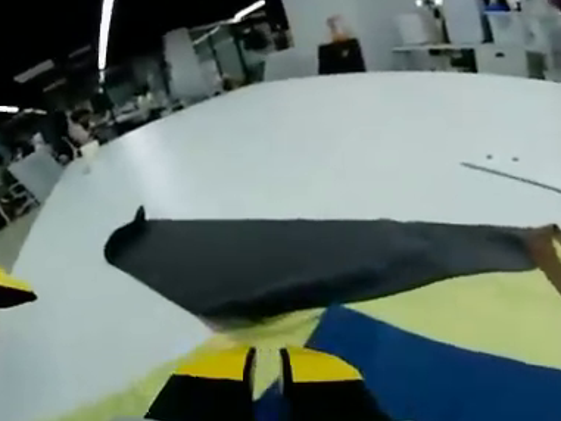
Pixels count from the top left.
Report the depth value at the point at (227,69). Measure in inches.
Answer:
About 182.1 in.
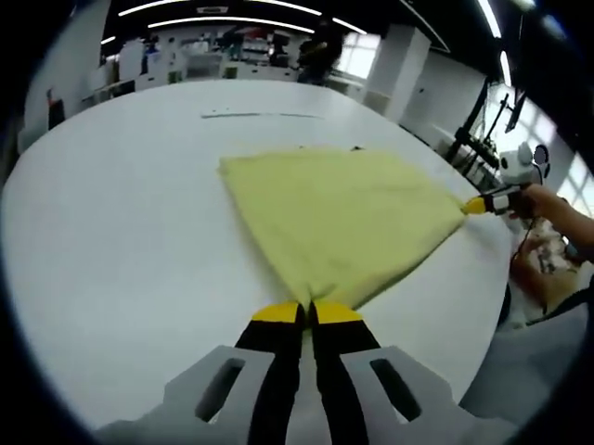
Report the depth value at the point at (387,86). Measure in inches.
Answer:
About 131.2 in.
